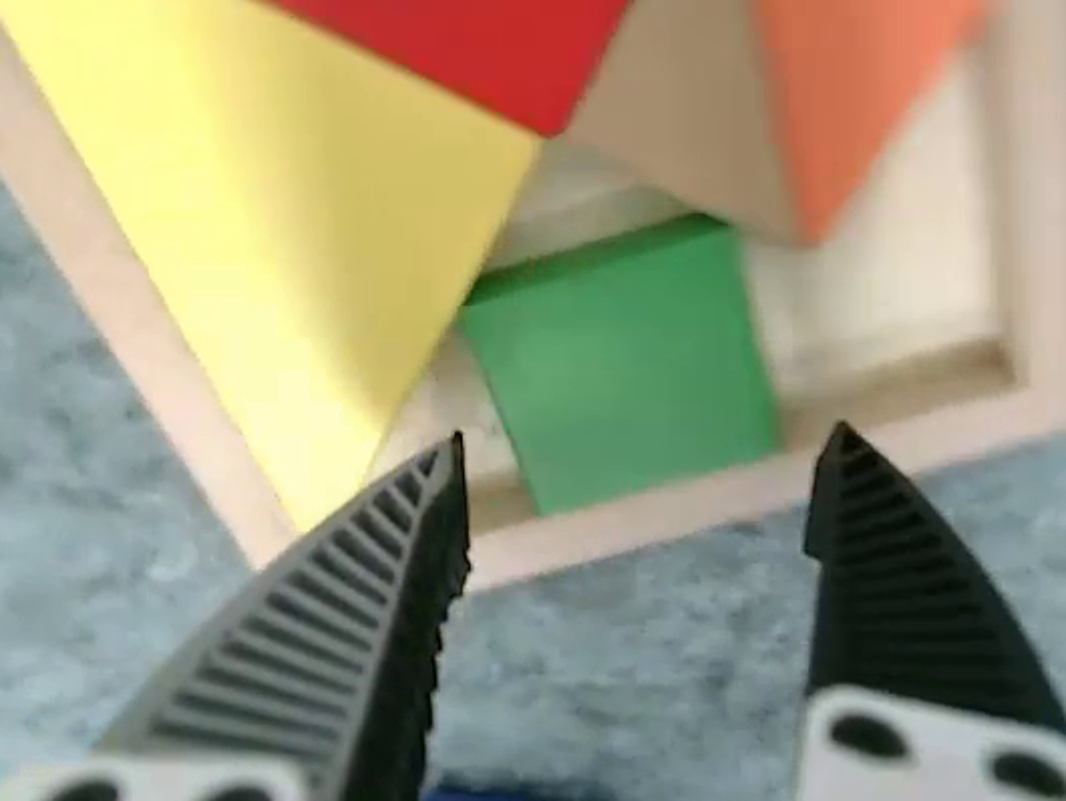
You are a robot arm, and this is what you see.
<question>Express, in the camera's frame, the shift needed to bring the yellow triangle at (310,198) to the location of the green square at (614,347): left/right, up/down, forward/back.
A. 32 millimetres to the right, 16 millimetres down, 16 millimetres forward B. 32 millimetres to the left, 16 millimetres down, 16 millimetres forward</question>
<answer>A</answer>
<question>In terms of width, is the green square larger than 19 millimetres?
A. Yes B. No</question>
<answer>A</answer>
